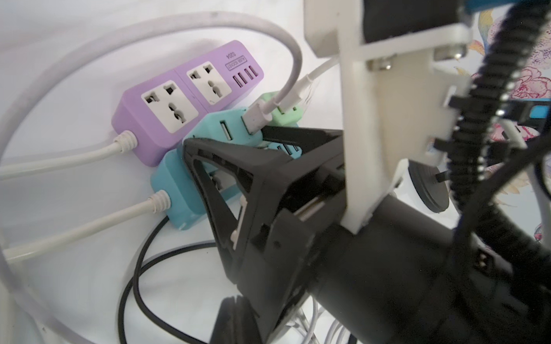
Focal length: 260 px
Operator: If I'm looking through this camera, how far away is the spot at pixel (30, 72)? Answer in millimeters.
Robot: 152 millimeters
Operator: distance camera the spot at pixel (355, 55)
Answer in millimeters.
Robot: 84 millimeters
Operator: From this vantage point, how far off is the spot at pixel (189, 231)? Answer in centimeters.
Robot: 19.2 centimeters
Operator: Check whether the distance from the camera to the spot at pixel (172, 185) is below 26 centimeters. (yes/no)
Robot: yes
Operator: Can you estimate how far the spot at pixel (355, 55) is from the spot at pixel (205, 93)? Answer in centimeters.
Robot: 15.0 centimeters
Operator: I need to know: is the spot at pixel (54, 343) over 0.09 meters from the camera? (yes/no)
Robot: yes
